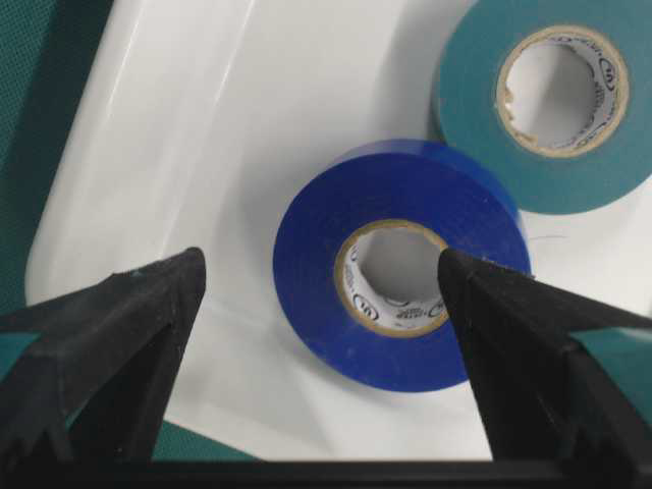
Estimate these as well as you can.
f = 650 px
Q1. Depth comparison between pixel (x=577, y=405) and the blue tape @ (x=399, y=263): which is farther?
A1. blue tape @ (x=399, y=263)

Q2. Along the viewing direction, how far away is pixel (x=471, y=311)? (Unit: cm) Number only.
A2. 14.3

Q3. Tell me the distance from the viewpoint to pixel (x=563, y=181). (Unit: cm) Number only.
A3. 19.0

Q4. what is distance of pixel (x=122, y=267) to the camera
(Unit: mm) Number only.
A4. 209

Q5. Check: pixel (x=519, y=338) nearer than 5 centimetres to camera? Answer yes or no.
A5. No

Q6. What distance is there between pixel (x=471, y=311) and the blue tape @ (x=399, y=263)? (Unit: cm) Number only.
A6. 7.3

